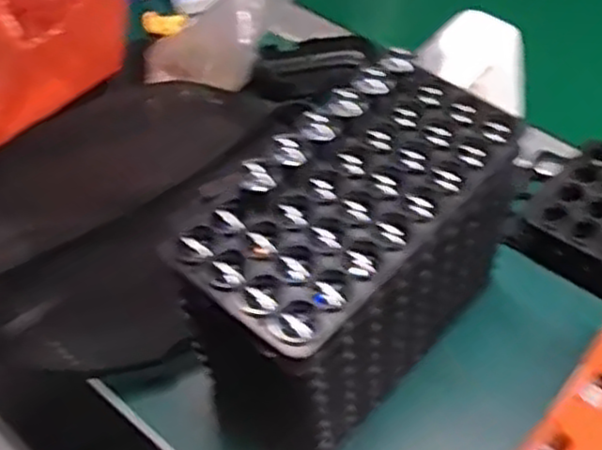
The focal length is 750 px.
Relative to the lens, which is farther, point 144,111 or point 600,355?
point 144,111

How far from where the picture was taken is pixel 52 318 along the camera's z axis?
1.758 ft

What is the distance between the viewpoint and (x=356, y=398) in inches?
17.49

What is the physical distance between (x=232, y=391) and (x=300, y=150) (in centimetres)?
17.5

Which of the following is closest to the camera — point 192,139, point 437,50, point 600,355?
point 600,355

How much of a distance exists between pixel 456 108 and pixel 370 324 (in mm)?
138

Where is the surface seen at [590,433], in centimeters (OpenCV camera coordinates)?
(15.6, 11.3, 39.0)

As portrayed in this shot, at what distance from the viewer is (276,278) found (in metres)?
0.37

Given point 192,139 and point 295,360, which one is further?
point 192,139

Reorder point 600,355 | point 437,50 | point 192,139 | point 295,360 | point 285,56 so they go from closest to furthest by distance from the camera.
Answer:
point 295,360 < point 600,355 < point 437,50 < point 192,139 < point 285,56

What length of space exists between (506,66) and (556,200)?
103 mm

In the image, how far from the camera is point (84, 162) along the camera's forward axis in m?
0.59

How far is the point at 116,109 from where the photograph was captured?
602mm

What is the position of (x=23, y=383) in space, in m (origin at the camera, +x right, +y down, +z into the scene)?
(-0.256, 0.148, 0.702)

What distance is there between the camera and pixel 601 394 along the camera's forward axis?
416mm

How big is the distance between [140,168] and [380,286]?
0.28m

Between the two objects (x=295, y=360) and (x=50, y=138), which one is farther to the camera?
(x=50, y=138)

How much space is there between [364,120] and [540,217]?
179 millimetres

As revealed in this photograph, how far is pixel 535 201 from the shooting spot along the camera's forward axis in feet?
1.78

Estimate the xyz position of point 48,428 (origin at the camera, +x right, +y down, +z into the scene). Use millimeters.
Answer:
(-232, 189, 698)

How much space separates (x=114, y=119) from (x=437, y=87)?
0.28m

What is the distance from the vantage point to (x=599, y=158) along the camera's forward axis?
0.55 meters

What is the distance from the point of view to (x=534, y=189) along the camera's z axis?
0.57 meters
